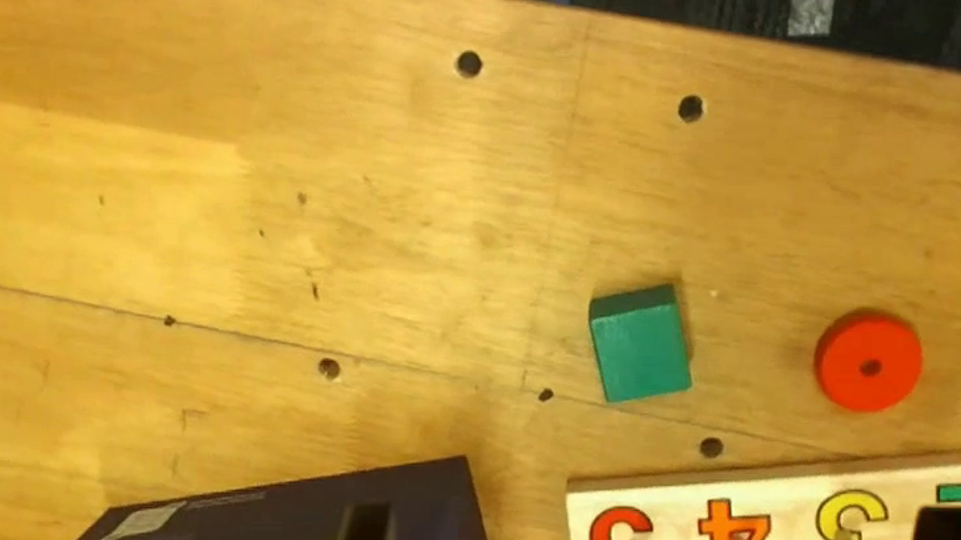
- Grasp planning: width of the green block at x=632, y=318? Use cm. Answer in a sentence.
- Edge to edge, the green block at x=632, y=318 spans 3.2 cm.
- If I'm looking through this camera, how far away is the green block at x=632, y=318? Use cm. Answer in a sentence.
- Along the camera's viewing axis, the green block at x=632, y=318 is 34.6 cm out.
